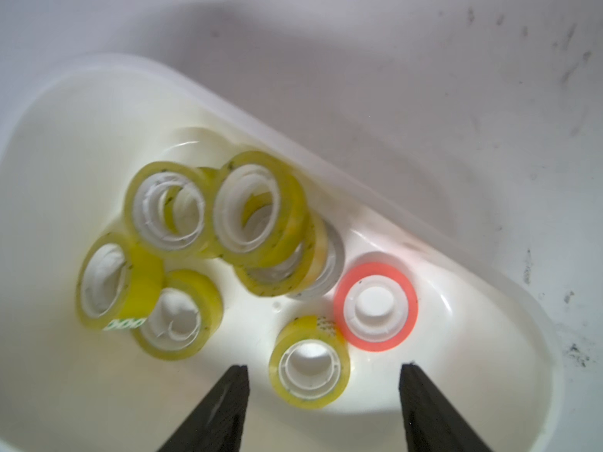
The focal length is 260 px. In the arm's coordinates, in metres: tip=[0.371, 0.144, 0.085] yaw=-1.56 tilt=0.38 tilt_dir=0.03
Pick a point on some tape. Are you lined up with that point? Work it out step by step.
Tape: pixel (309, 361)
Going straight down, the gripper lands at: (324, 301)
Error right in the image ≈ -0.010 m
Error up in the image ≈ -0.037 m
Image right, in the arm's axes = (cos(yaw), sin(yaw)) = (cos(-1.56), sin(-1.56)) = (0.011, -1.000)
Image up, in the arm's axes = (-sin(yaw), cos(yaw)) = (1.000, 0.011)
Move = error right · image right + error up · image up = -0.010 · (0.011, -1.000) + (-0.037) · (1.000, 0.011) = (-0.037, 0.010) m
Target = tip + move = (0.371, 0.144) + (-0.037, 0.010) = (0.334, 0.154) m
Distance to move = √((-0.037)² + 0.010²) = 0.038 m
Lined up (within 0.02 m)? 0.038 ≥ 0.02, so no
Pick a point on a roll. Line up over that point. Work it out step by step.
Roll: pixel (121, 274)
Going straight down, the gripper lands at: (324, 301)
Error right in the image ≈ -0.119 m
Error up in the image ≈ 0.020 m
Image right, in the arm's axes = (cos(yaw), sin(yaw)) = (cos(-1.56), sin(-1.56)) = (0.011, -1.000)
Image up, in the arm's axes = (-sin(yaw), cos(yaw)) = (1.000, 0.011)
Move = error right · image right + error up · image up = -0.119 · (0.011, -1.000) + 0.020 · (1.000, 0.011) = (0.019, 0.119) m
Target = tip + move = (0.371, 0.144) + (0.019, 0.119) = (0.390, 0.263) m
Distance to move = √(0.019² + 0.119²) = 0.121 m
Already lined up (within 0.02 m)? 0.121 ≥ 0.02, so no
